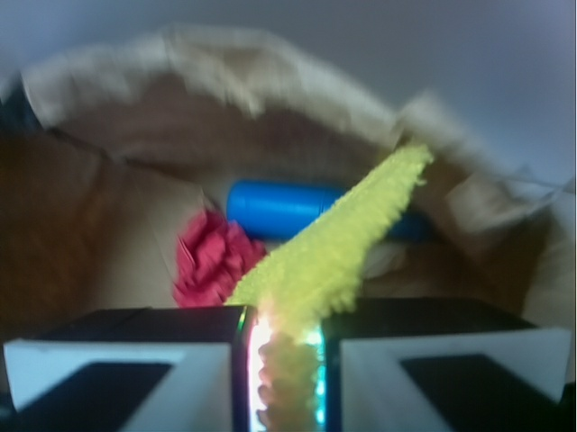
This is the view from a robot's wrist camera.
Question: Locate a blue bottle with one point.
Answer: <270, 208>

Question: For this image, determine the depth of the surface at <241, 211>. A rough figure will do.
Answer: Roughly 7 inches

